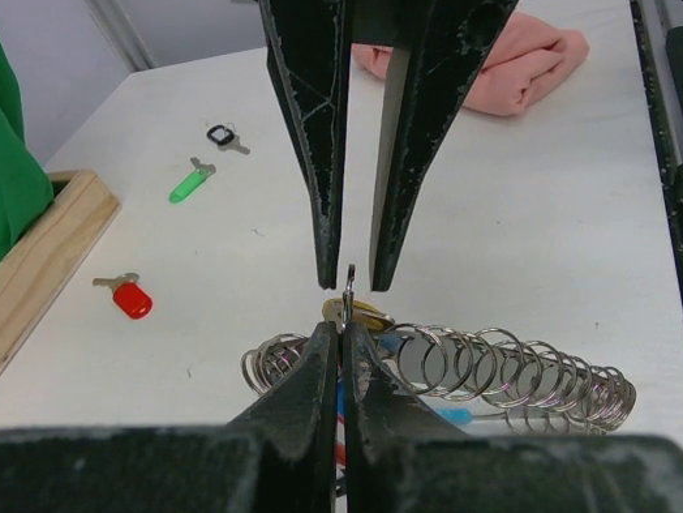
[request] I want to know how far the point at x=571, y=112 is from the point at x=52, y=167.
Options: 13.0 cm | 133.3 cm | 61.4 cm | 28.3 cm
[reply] 61.4 cm
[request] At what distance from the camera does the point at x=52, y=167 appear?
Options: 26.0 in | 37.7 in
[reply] 26.0 in
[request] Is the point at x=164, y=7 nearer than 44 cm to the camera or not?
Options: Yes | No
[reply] No
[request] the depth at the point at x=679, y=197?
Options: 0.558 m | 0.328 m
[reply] 0.328 m
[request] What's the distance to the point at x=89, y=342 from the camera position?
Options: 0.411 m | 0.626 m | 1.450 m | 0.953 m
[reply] 0.411 m
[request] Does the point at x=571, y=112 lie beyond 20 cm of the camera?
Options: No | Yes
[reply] Yes
